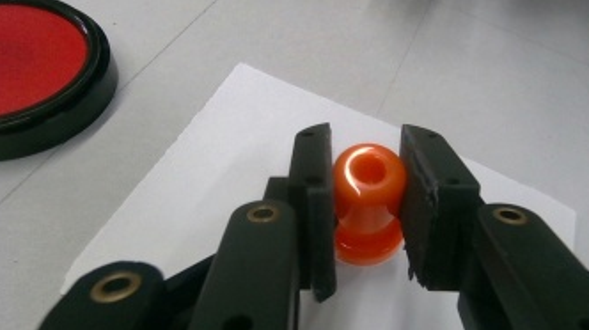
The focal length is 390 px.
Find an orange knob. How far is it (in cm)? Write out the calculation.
Location: (368, 167)
Opposite edges: (369, 144), (369, 265)
Span in the image = 265 - 144 = 121 px
Physical span ~ 3.3 cm
Distance from the camera = focal length * physical span / span in the image = 390 * 3.3 / 121 = 10.6 cm
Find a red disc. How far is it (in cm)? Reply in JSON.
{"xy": [23, 45], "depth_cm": 13.1}
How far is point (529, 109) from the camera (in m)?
0.180
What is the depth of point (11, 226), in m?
0.111
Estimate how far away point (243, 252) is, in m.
0.064
